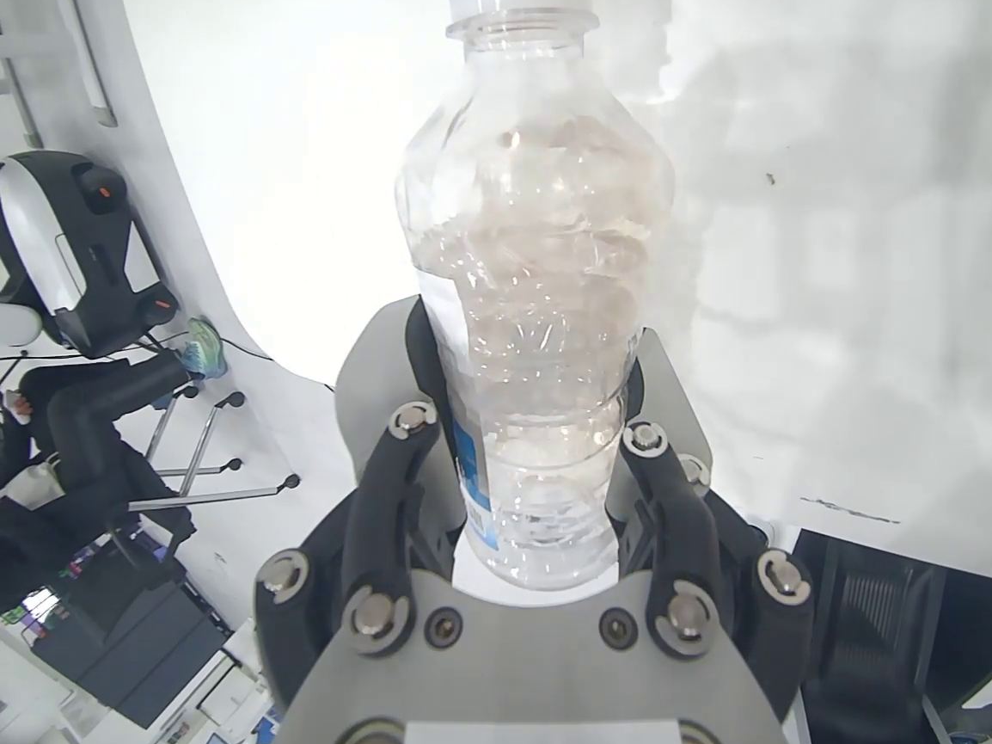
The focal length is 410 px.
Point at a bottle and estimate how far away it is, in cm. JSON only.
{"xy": [533, 193], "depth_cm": 7.8}
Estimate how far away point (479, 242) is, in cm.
8.1
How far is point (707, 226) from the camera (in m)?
0.131
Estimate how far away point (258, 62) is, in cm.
16.6
